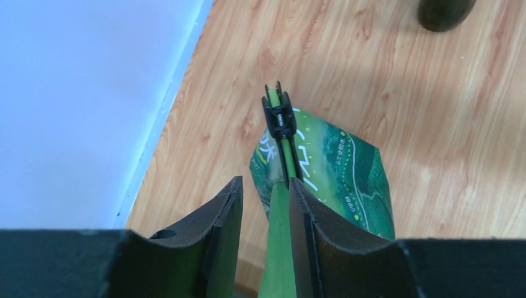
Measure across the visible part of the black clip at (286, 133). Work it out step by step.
Physical span ≈ 1.9 cm
Endpoints: (272, 137), (296, 131)
Span in pixels = √((296 - 272)² + (137 - 131)²) = 25 px
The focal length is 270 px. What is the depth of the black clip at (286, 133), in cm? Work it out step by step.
Distance from the camera = focal length × physical span / span in pixels = 270 × 1.9 / 25 = 20.5 cm
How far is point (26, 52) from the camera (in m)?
0.294
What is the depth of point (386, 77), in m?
0.380
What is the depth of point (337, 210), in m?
0.228
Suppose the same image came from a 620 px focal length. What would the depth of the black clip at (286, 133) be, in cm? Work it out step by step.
Distance from the camera = focal length × physical span / span in pixels = 620 × 1.9 / 25 = 47.1 cm
